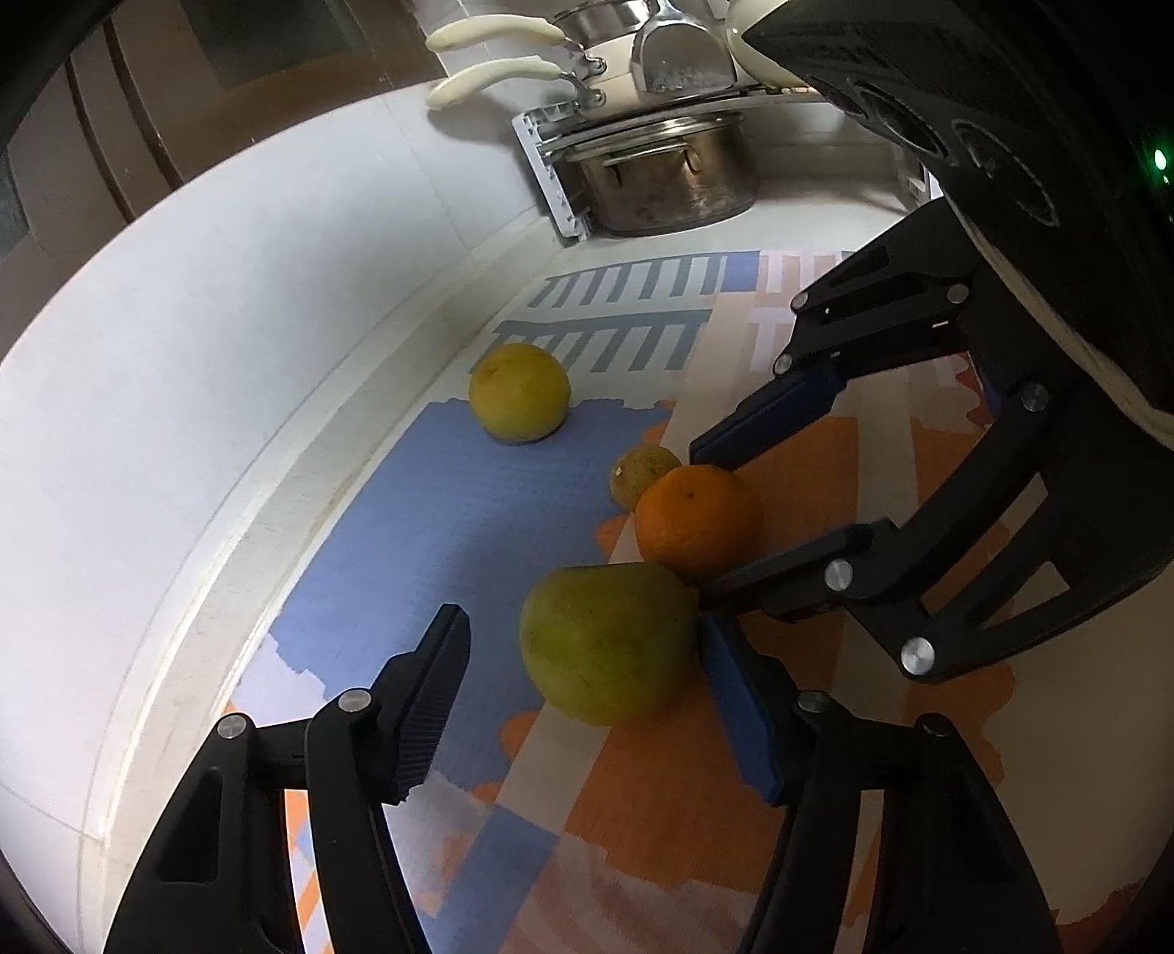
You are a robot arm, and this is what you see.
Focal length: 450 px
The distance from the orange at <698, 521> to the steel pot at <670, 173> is 15 in.
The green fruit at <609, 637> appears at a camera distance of 4 in.
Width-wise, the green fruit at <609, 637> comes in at 2 in.
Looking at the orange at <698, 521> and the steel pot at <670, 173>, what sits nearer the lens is the orange.
